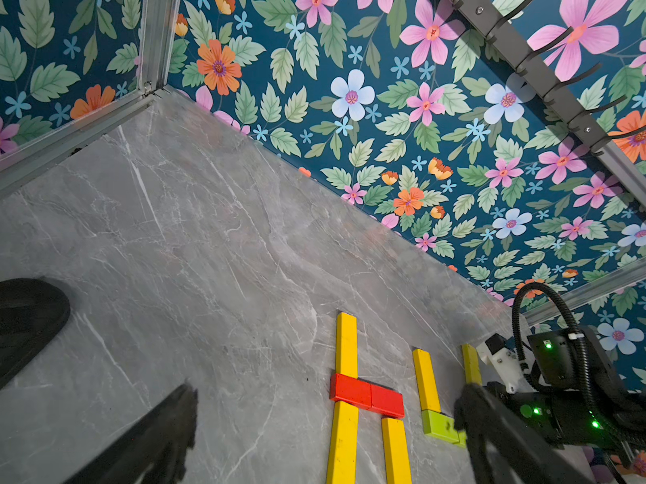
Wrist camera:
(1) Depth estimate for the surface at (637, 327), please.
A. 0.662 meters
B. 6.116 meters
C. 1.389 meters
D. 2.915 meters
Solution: A
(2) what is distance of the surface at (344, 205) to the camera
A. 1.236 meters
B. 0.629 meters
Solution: B
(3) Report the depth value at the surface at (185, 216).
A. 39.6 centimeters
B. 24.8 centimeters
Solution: A
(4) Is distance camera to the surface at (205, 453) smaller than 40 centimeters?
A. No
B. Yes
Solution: B
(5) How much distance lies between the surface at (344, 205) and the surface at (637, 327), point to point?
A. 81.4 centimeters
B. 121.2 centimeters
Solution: A
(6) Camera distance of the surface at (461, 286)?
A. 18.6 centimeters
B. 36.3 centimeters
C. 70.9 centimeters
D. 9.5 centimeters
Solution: C
